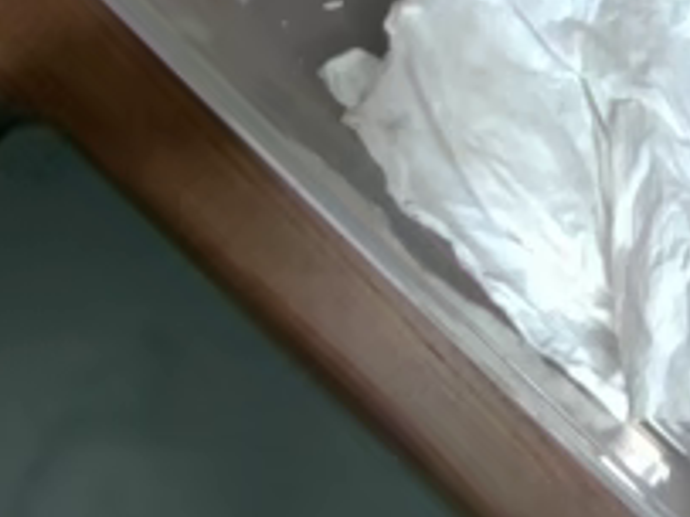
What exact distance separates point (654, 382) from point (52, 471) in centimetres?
20.8

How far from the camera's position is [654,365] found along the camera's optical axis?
1.054ft

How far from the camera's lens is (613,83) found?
0.324 metres

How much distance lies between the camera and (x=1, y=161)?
0.385 meters

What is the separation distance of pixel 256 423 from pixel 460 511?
7.9 cm

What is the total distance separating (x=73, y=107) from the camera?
38.2 centimetres

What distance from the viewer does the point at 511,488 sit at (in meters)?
0.400

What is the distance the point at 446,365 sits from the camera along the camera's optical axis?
1.289 feet

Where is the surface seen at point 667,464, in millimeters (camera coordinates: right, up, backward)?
(116, -74, -393)

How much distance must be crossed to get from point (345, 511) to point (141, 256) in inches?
4.46

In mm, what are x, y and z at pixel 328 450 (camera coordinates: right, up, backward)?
(-4, -66, -398)

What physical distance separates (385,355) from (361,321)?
0.015 metres

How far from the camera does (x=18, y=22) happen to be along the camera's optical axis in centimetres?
37.8

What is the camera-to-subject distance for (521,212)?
12.98 inches

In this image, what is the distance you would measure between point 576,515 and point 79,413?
17.7 cm

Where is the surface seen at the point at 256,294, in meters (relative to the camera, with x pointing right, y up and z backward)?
(-0.029, -0.011, -0.391)

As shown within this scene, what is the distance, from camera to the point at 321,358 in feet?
1.294
